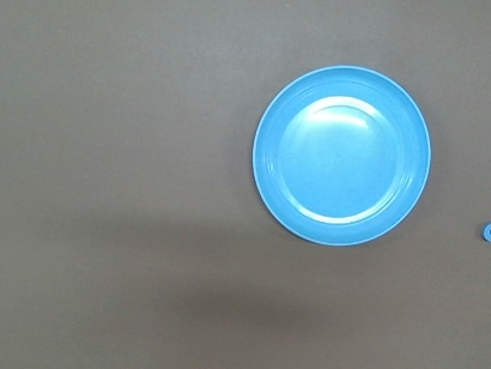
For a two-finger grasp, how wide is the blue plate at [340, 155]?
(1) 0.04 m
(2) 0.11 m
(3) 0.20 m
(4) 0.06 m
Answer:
(3) 0.20 m
